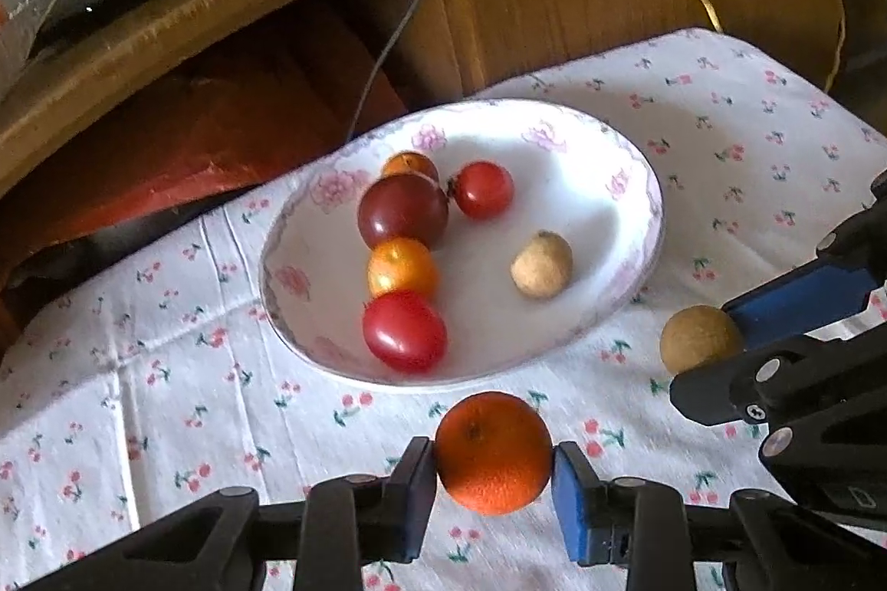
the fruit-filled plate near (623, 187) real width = 17.7 cm
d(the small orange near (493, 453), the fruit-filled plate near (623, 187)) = 15.6 cm
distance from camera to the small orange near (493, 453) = 14.4 cm
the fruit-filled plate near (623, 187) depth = 25.2 cm
